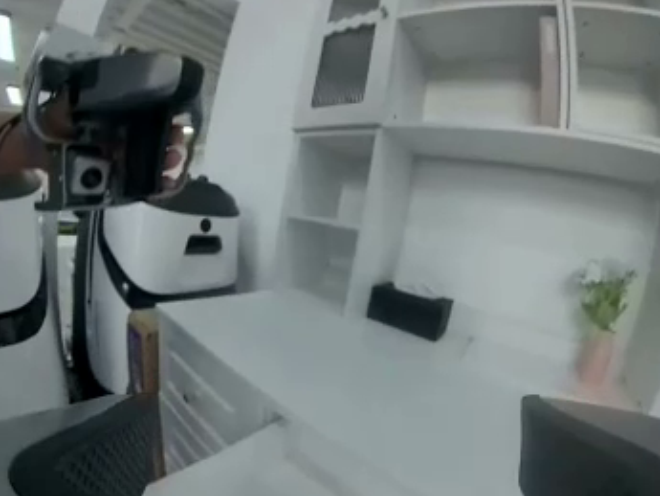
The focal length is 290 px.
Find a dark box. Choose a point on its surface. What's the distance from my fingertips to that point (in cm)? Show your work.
Where the fingertips would meet: pixel (317, 393), depth: about 10.7 cm
Dark box: pixel (412, 311), depth: about 70.0 cm
Forward = object depth - fingertip depth = 70.0 - 10.7 = 59.3 cm
Right of the fingertips: about 19.8 cm
Down from the fingertips: about 8.1 cm
Total distance = sqrt(forward^2 + right^2 + down^2) = sqrt(59.3^2 + 19.8^2 + 8.1^2) = 63.0 cm
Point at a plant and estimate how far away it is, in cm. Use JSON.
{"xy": [599, 295], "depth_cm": 50.3}
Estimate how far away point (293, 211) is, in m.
0.870
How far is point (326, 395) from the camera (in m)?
0.403
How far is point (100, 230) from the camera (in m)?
0.828
